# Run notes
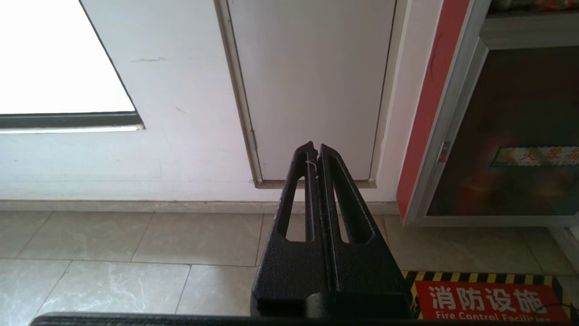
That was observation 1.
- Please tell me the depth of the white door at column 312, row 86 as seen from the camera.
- ~106.7 cm.
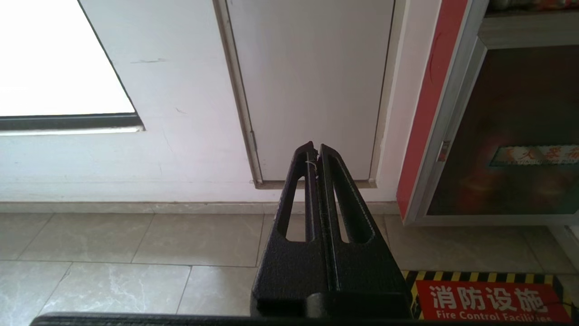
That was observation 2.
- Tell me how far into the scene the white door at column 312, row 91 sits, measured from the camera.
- ~108.3 cm.
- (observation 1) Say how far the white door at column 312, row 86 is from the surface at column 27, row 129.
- ~127.0 cm.
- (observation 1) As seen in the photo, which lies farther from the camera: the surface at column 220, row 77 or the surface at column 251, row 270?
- The surface at column 251, row 270.
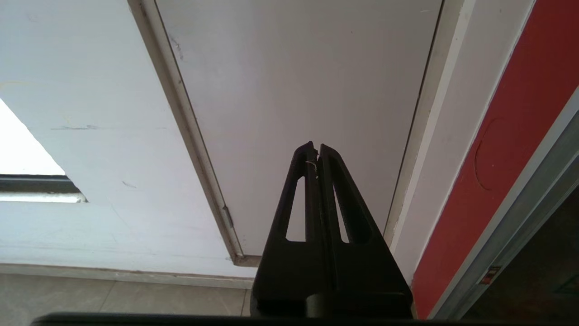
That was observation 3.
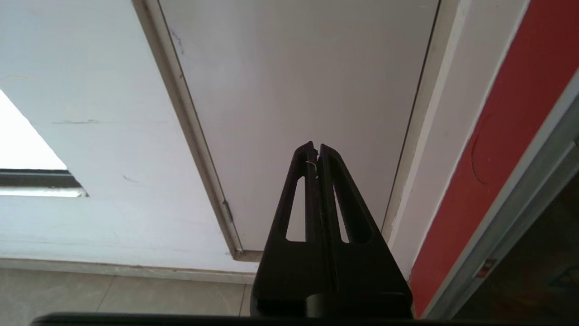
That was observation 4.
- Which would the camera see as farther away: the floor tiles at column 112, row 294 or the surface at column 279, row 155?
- The floor tiles at column 112, row 294.
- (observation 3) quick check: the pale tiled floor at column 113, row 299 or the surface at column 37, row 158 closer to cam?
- The surface at column 37, row 158.
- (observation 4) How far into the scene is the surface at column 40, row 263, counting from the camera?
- ~133.6 cm.
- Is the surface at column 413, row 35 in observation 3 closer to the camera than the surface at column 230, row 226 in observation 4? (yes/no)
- Yes.
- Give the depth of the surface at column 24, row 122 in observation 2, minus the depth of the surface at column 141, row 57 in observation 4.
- 72.5 cm.
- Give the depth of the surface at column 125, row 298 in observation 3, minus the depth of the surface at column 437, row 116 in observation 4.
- 63.1 cm.
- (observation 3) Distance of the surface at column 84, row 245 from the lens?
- ~114.9 cm.
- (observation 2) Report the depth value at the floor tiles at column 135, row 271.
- ~135.3 cm.
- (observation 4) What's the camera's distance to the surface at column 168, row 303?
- ~121.9 cm.
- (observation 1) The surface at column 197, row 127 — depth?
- ~119.4 cm.
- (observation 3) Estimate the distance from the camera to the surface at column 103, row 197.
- ~91.1 cm.
